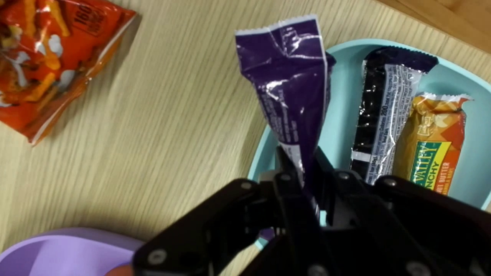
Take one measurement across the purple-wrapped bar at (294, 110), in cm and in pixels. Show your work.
Physical span ≈ 7.2 cm
Endpoints: (275, 24), (308, 169)
Span in pixels = √((308 - 275)² + (169 - 24)²) = 149 px
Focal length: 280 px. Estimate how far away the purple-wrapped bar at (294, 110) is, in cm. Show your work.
Distance = focal length × physical span / span in pixels = 280 × 7.2 / 149 = 13.5 cm
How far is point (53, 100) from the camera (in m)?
0.188
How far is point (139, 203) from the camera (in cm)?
24.0
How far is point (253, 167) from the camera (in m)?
0.214
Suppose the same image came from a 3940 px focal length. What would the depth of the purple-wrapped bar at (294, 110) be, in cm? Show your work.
Distance = focal length × physical span / span in pixels = 3940 × 7.2 / 149 = 190.4 cm
